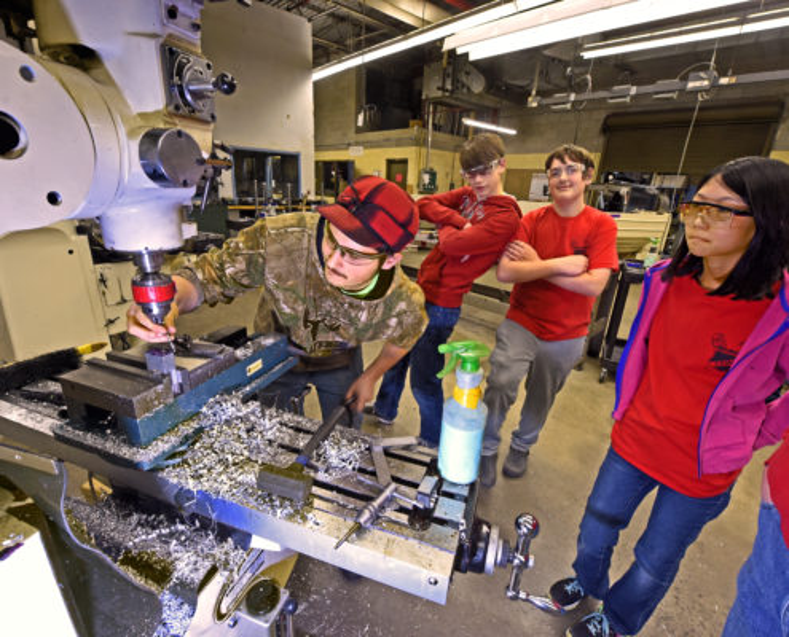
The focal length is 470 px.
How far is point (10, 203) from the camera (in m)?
0.570
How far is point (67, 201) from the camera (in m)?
0.618
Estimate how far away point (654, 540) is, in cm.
113.8
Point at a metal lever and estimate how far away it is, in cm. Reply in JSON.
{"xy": [526, 561], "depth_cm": 79.7}
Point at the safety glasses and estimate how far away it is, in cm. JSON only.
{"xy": [710, 212], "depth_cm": 99.1}
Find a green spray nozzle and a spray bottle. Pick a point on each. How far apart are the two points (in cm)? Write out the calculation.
Green spray nozzle: at (463, 355), depth ≈ 82.6 cm
Spray bottle: at (463, 413), depth ≈ 82.2 cm
Offset across the image ≈ 9.9 cm
Depth offset = 82.6 - 82.2 = 0.4 cm
Distance = √(offset across the image² + depth offset²) = √(9.9² + 0.4²) = 9.9 cm
